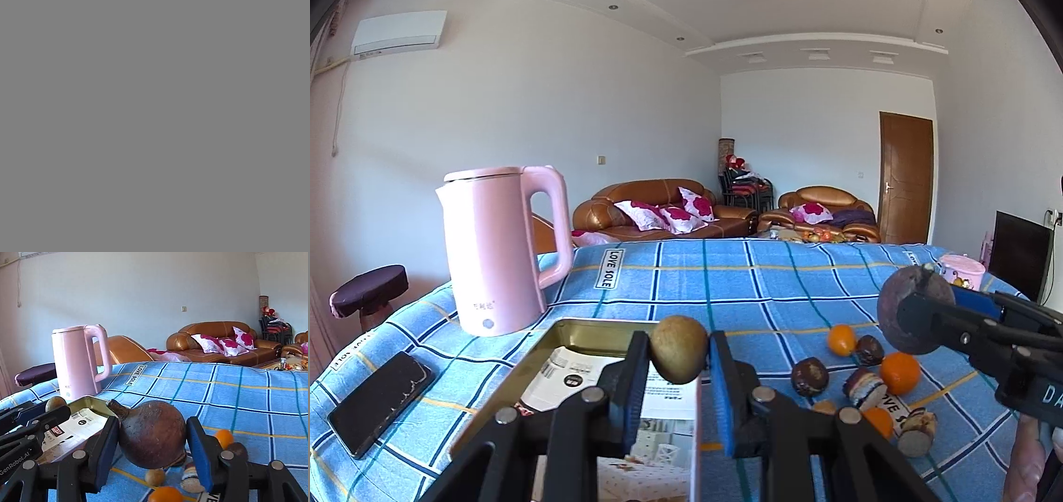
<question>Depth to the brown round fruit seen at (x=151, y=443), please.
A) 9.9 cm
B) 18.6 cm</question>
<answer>A</answer>
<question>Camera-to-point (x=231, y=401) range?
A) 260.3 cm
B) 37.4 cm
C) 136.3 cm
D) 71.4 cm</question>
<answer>B</answer>
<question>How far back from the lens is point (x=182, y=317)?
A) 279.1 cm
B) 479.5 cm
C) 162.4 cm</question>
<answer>A</answer>
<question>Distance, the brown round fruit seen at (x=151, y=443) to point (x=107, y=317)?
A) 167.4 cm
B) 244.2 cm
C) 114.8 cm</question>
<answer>B</answer>
